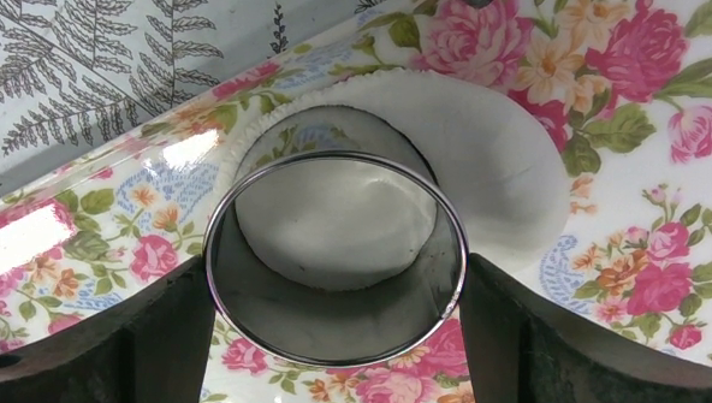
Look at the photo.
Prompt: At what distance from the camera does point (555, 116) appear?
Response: 0.156m

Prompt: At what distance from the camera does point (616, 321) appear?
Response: 0.201m

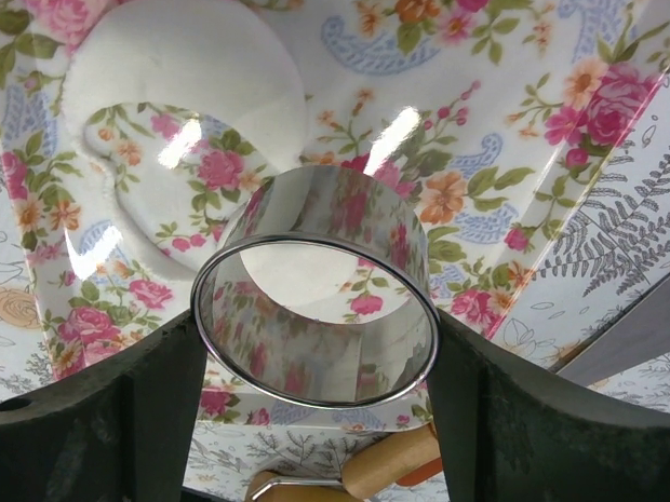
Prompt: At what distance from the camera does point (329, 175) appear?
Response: 0.129m

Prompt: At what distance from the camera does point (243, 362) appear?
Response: 0.144m

